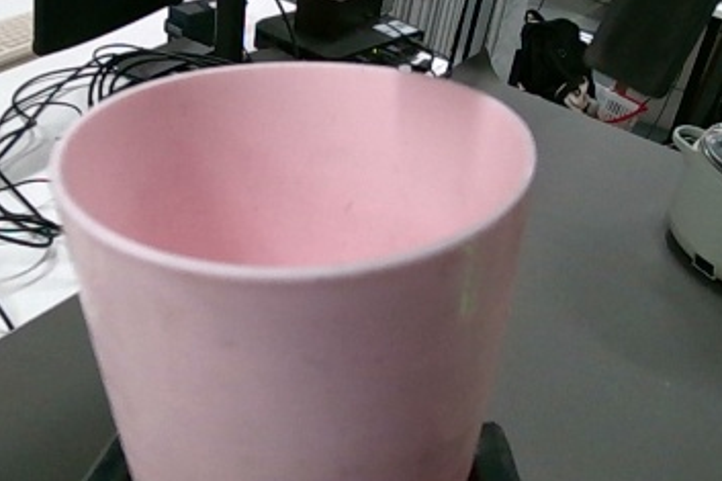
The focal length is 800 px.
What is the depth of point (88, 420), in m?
0.637
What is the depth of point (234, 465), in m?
0.108
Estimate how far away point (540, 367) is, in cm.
77.8
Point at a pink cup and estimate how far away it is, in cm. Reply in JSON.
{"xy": [295, 230], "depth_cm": 15.9}
